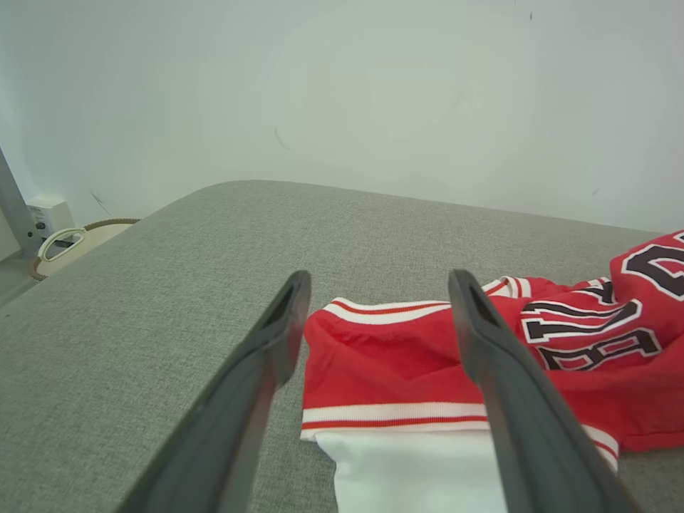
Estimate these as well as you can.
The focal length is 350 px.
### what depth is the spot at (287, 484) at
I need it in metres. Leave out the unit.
0.159

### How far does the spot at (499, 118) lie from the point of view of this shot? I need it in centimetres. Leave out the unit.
52.6

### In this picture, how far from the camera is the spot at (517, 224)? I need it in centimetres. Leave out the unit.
38.2

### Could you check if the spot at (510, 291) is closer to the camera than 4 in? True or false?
False

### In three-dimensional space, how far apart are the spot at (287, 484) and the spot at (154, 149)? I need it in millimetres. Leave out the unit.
692

